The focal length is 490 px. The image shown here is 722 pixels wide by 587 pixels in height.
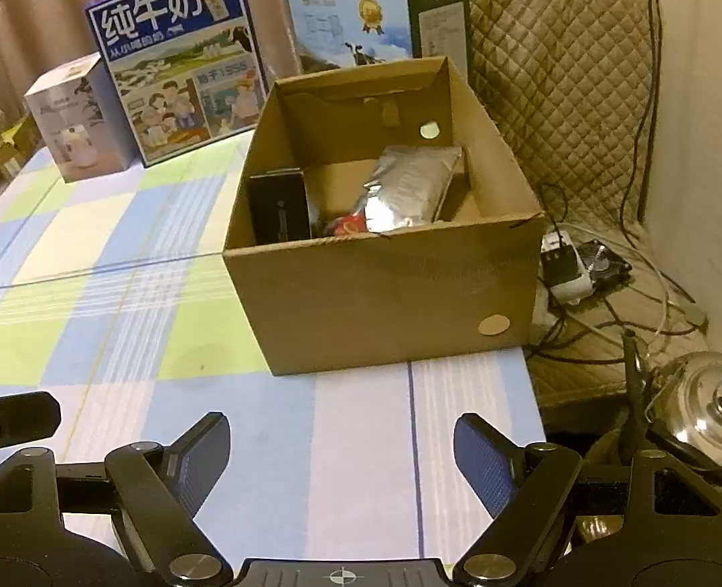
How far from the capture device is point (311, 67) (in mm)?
799

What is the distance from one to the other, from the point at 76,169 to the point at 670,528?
893mm

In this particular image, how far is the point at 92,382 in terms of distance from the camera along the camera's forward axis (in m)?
0.431

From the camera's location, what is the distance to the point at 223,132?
29.56 inches

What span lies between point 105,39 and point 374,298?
56.5 cm

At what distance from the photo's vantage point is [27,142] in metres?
1.182

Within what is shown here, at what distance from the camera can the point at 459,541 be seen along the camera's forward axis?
29.2 cm

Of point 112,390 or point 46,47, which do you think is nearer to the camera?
point 112,390

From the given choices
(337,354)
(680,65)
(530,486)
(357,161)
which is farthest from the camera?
(680,65)

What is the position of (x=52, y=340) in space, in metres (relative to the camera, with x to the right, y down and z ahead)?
(-0.343, 0.052, 0.482)

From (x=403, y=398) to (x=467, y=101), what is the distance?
31.3 centimetres

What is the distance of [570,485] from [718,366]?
23.91 inches

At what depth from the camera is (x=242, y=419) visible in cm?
38.4

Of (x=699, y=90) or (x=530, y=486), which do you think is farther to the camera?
(x=699, y=90)

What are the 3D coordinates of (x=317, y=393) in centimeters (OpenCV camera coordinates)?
(-3.4, 8.0, 39.5)

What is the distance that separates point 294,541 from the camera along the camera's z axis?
1.003 feet

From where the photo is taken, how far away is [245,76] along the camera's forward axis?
0.705 metres

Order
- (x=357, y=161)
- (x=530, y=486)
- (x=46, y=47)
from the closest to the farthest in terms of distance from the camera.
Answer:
(x=530, y=486) → (x=357, y=161) → (x=46, y=47)

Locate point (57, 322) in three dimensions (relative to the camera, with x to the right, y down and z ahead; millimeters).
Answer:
(-349, 32, 504)

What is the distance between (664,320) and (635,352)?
28.1cm

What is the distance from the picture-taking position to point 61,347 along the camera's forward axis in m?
0.473

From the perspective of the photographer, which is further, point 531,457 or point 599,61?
point 599,61

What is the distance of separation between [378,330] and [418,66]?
1.150 feet
